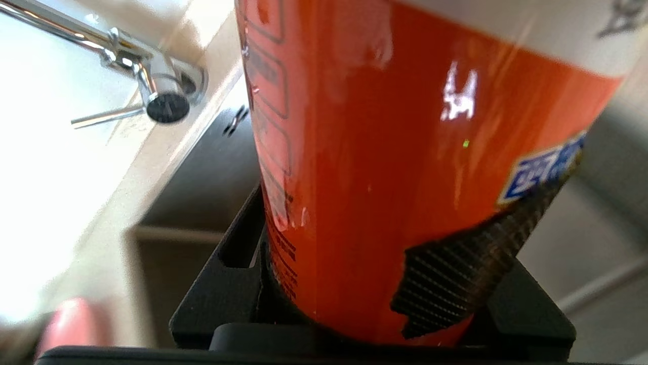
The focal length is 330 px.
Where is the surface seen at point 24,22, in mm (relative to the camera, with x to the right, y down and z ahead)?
(-292, -159, 317)

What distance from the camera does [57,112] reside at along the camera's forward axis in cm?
40.8

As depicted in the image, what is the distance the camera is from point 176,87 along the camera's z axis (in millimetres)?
379

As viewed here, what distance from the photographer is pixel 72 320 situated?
19.10 inches

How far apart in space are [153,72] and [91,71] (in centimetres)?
8.9

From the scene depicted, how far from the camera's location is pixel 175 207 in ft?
1.66

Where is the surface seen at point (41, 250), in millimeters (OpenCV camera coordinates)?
(-477, 107, 547)

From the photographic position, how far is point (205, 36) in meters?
0.43

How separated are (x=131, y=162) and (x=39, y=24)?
0.719 feet

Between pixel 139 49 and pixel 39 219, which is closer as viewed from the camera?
pixel 139 49

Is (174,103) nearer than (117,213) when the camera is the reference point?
Yes

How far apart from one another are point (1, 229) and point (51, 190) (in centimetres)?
9.6

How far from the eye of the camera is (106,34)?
1.171 feet

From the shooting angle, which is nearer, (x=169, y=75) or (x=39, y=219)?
(x=169, y=75)

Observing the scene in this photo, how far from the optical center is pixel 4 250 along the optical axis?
511 mm

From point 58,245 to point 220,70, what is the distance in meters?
0.43

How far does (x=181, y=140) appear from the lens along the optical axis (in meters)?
0.44
